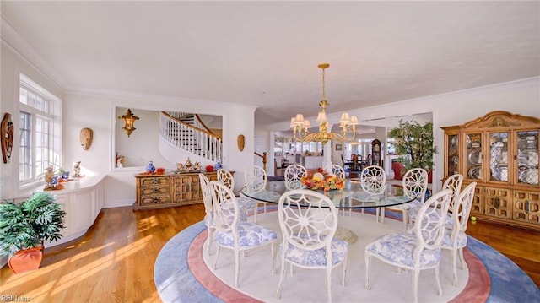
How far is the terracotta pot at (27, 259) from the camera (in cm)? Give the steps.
Edge pixels: (8, 264), (42, 255)
Actual size ~ 36.1 cm
Size in pixels = sqrt((42 - 8)**2 + (264 - 255)**2) = 35 px
Focal length ~ 230 px
Distance = focal length * actual size / size in pixels = 230 * 36.1 / 35 = 237.2 cm
